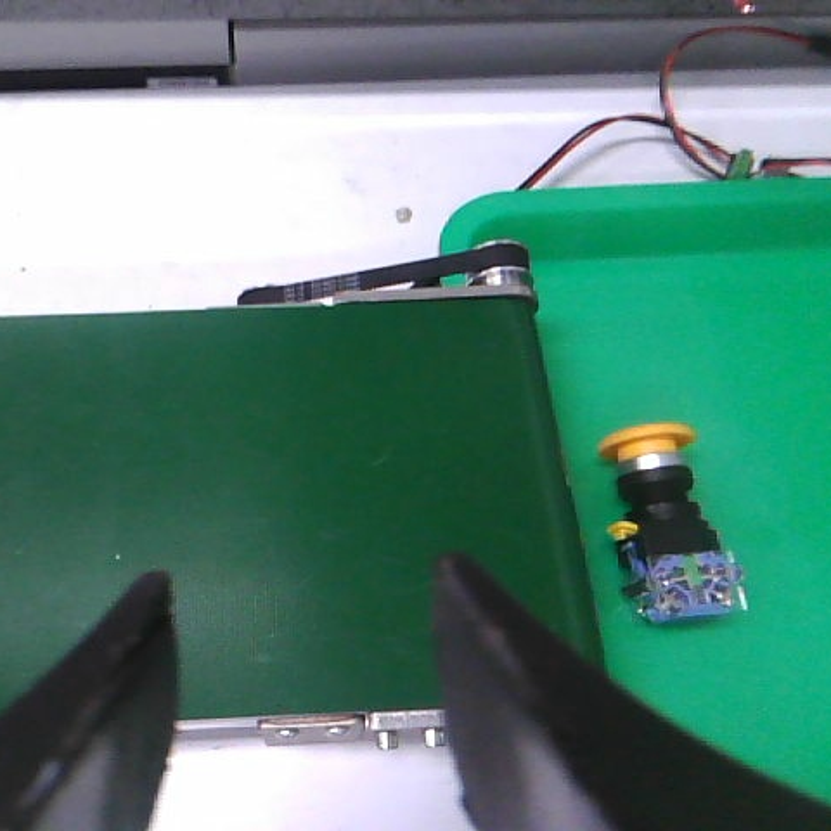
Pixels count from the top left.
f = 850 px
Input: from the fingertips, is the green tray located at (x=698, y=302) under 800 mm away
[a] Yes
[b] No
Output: a
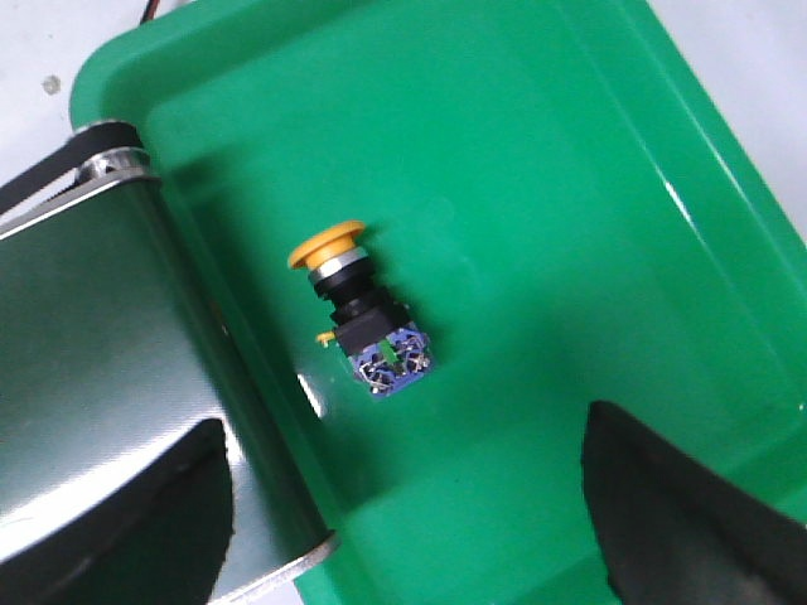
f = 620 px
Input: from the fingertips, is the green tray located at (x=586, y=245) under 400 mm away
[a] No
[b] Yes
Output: b
